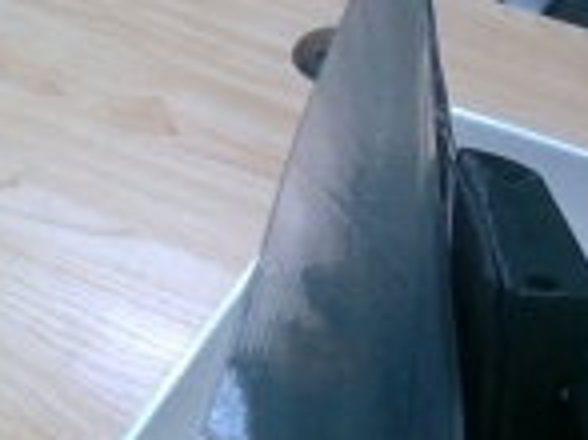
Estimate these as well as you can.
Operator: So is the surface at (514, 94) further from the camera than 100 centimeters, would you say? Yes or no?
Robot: No
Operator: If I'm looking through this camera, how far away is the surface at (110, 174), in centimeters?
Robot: 41.2 centimeters
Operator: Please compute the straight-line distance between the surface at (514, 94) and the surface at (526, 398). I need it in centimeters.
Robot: 38.2 centimeters
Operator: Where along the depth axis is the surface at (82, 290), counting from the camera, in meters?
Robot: 0.372 meters
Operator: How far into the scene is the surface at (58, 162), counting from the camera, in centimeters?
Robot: 41.9 centimeters
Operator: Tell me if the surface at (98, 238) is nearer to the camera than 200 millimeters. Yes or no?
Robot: No
